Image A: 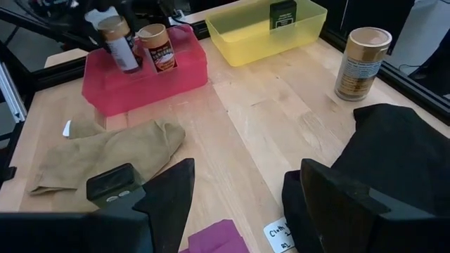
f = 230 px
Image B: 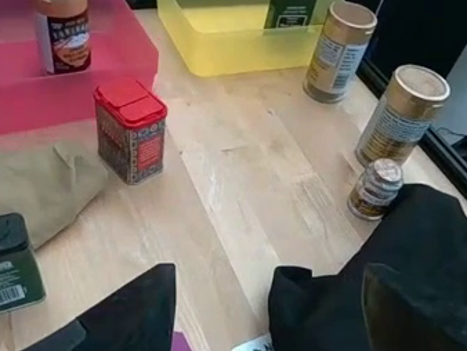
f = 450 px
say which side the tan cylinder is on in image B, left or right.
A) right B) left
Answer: B)
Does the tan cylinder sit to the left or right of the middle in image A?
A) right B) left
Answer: A)
